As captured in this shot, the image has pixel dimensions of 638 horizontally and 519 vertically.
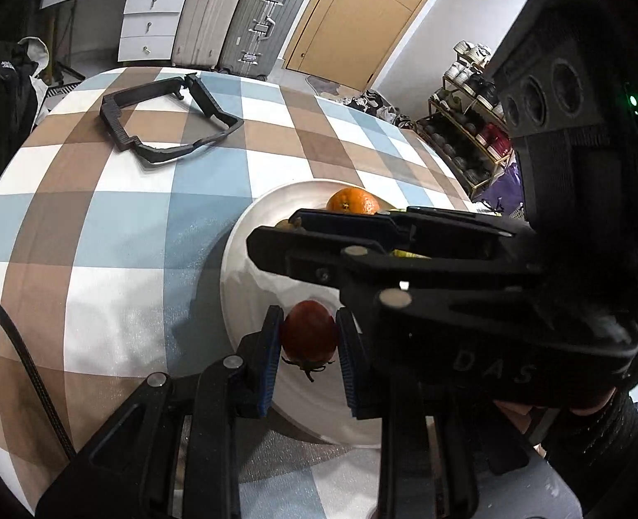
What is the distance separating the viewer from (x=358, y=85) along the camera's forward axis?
2073 millimetres

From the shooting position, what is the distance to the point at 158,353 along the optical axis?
109 millimetres

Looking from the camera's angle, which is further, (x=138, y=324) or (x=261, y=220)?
(x=261, y=220)

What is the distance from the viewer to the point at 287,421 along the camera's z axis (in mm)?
121

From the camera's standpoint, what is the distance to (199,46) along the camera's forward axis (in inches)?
36.92

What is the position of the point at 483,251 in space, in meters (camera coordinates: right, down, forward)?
(0.075, -0.003, 0.099)

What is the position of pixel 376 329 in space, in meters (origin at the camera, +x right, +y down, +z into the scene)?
(0.013, 0.015, 0.053)

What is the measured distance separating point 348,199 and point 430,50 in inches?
94.14

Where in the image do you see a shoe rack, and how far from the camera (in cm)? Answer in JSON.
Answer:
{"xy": [473, 128], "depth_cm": 118.7}

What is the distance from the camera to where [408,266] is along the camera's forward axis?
0.211ft

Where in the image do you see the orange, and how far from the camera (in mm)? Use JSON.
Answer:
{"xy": [352, 201], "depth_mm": 180}

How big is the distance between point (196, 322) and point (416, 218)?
12.8 centimetres

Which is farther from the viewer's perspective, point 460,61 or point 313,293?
point 460,61

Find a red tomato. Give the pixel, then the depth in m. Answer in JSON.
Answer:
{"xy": [309, 336], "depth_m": 0.112}

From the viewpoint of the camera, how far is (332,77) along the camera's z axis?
192.9 centimetres

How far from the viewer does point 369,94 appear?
1906mm

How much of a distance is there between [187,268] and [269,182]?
4.26 inches

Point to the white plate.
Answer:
(241, 253)

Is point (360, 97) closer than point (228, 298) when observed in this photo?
No

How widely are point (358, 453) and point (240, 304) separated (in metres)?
0.12

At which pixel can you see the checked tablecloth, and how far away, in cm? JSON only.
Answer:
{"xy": [121, 219], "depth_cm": 13.3}

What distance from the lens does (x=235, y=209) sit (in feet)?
0.59
